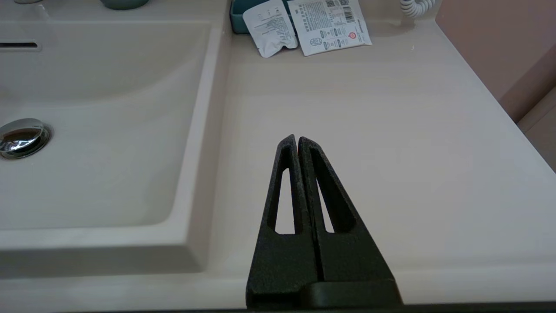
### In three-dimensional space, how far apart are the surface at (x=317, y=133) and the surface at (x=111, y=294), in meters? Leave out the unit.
0.261

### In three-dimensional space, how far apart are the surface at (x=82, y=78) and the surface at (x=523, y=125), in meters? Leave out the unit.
1.047

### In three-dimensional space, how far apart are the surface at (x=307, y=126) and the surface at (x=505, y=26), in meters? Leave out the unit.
0.527

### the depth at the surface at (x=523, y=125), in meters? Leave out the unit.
0.760

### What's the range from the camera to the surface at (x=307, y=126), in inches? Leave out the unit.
13.7

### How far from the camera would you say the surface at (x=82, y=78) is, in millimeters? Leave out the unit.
428

